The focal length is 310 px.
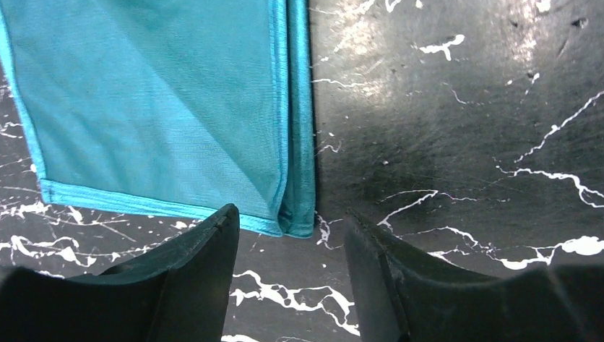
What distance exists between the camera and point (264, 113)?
164 millimetres

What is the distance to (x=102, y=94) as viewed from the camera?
0.662 ft

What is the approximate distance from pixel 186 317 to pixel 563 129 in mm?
149

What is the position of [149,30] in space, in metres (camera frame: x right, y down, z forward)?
(-0.087, -0.080, 0.175)

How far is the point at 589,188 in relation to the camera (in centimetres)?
12.5

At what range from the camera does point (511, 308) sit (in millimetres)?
39

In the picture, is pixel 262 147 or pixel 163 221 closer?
pixel 262 147

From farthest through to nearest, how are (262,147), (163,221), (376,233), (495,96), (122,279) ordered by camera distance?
(163,221) → (262,147) → (495,96) → (376,233) → (122,279)

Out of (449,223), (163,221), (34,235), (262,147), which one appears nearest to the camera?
(449,223)

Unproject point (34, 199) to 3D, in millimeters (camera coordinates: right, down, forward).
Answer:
(-236, 25, 266)

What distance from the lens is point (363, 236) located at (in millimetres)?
105

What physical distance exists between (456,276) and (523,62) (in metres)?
0.098

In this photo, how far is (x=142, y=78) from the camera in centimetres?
18.7

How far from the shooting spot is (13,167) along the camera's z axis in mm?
264

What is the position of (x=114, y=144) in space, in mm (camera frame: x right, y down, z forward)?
(-129, -18, 210)

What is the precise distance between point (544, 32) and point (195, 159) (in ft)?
0.578

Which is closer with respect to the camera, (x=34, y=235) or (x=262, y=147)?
(x=262, y=147)

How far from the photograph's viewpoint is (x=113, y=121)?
0.205 meters

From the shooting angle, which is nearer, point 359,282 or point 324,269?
point 359,282

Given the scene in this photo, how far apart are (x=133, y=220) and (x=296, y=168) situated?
14.3 cm

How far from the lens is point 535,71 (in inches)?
4.77

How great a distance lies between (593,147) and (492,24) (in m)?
0.061

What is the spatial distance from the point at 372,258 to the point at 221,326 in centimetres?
6.3
